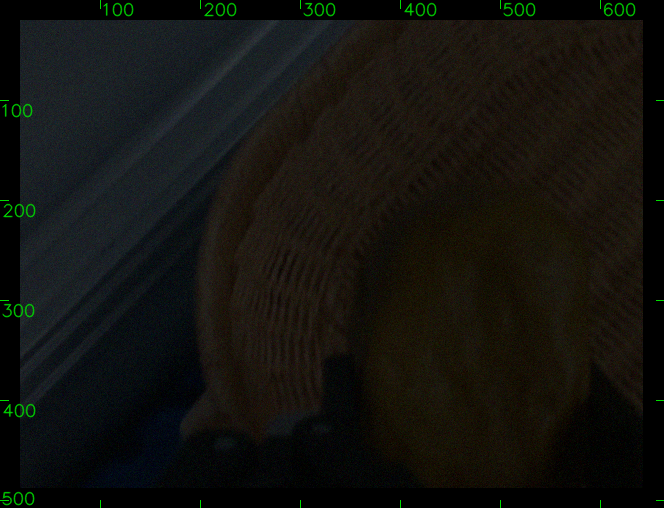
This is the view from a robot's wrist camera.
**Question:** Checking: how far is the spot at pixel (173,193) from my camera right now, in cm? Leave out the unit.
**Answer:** 42.0

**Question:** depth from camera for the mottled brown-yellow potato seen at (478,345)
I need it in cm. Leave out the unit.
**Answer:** 15.3

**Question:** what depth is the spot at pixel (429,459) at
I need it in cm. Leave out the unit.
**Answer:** 14.9

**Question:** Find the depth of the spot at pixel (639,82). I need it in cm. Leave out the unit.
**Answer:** 41.2

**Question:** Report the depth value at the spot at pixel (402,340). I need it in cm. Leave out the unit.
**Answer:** 15.3

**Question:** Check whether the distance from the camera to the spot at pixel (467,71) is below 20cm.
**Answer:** nope

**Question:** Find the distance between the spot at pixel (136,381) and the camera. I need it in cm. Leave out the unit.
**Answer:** 41.5

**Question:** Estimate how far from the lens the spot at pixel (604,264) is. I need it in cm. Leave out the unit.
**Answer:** 37.9

